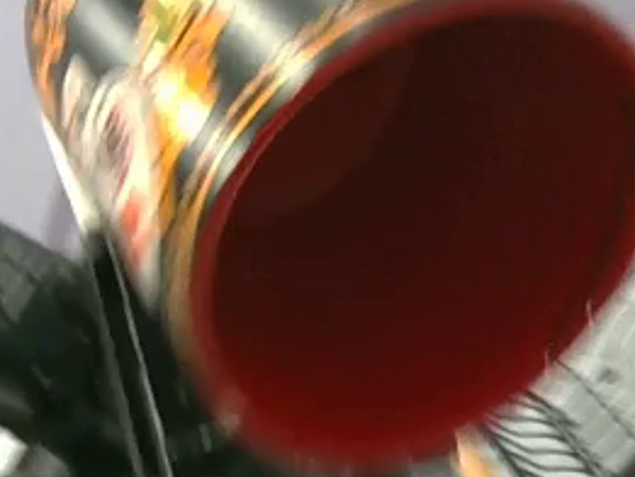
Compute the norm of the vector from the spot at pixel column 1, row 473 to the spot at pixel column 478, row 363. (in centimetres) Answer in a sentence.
The distance from the spot at pixel column 1, row 473 to the spot at pixel column 478, row 363 is 28.1 centimetres.
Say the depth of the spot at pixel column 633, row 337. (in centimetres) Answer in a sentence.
In this image, the depth of the spot at pixel column 633, row 337 is roughly 82.2 centimetres.
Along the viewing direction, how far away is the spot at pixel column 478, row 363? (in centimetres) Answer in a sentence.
In this image, the depth of the spot at pixel column 478, row 363 is roughly 22.8 centimetres.
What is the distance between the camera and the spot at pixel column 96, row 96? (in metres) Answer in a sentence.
From where the picture was taken, the spot at pixel column 96, row 96 is about 0.202 metres away.
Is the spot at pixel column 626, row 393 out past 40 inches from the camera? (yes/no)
no
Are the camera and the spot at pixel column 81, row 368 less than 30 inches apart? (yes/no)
yes
